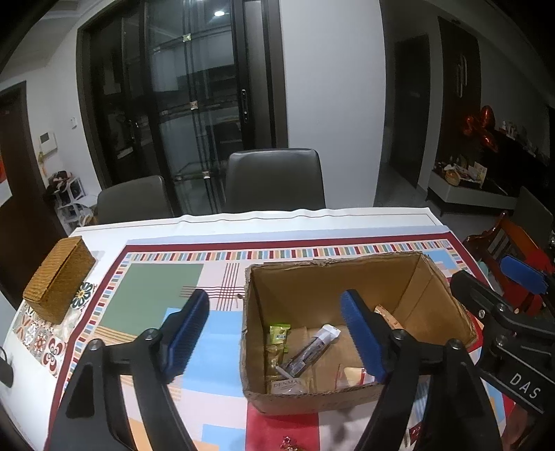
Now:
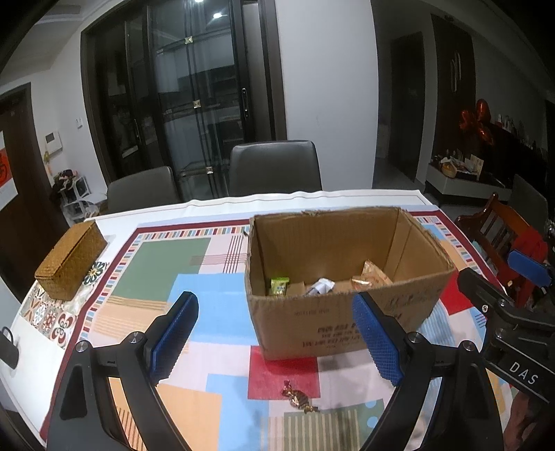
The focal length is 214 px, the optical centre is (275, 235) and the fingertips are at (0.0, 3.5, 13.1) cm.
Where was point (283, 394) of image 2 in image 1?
[282, 448]
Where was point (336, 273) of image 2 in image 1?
[342, 318]
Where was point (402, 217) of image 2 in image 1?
[422, 263]
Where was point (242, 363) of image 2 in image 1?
[239, 416]
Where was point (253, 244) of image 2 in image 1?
[250, 295]
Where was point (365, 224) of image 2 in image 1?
[380, 271]
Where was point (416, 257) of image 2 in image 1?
[434, 309]
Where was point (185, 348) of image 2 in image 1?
[178, 395]
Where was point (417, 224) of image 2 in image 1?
[439, 274]
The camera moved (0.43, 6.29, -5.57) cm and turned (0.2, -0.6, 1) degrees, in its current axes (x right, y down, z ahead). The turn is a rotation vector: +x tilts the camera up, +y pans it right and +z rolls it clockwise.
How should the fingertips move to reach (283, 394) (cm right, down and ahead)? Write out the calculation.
Same point in image 1: (282, 448)
Lens distortion: too large to triangulate
Depth by eye ≈ 22.5 cm
Right of the camera ≈ 1.1 cm
Down from the camera ≈ 20.8 cm
Offset = (right, down, depth) - fingertips = (1.1, 20.8, 22.5) - (0.0, 3.5, 13.1) = (1.1, 17.3, 9.4) cm
Between the fingers? no
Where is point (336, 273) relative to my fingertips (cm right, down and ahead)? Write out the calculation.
Same point in image 1: (342, 318)
Lens distortion: too large to triangulate
Depth by eye ≈ 36.0 cm
Right of the camera ≈ 10.8 cm
Down from the camera ≈ 6.6 cm
Offset = (right, down, depth) - fingertips = (10.8, 6.6, 36.0) - (0.0, 3.5, 13.1) = (10.8, 3.1, 22.9) cm
Between the fingers? no
